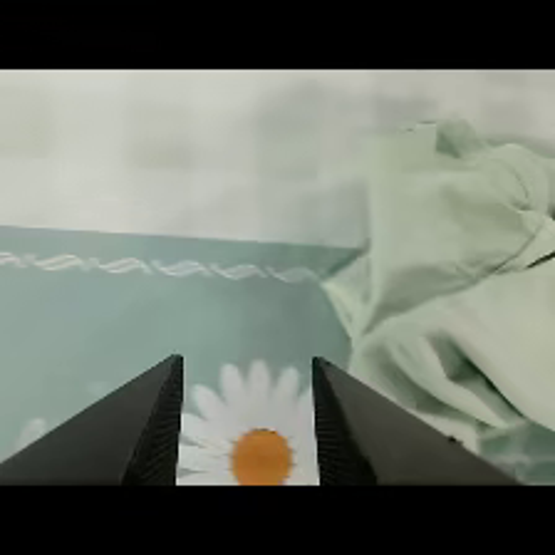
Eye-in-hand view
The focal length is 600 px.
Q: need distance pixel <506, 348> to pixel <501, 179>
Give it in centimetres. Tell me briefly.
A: Just about 11.7cm.
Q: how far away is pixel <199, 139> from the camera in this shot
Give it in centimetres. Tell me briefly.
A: It's roughly 36.0cm from the lens.
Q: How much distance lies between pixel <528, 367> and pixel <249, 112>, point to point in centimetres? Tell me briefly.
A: About 24.8cm apart.
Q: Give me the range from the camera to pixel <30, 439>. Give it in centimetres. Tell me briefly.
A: The camera is 33.5cm from pixel <30, 439>.
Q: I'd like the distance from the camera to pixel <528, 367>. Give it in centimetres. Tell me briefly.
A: Somewhere near 39.5cm.
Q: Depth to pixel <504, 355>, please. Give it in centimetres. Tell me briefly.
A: 39.3cm or so.
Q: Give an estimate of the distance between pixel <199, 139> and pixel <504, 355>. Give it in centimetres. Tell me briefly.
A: approx 24.1cm
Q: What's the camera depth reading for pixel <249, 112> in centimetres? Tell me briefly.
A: 36.8cm.
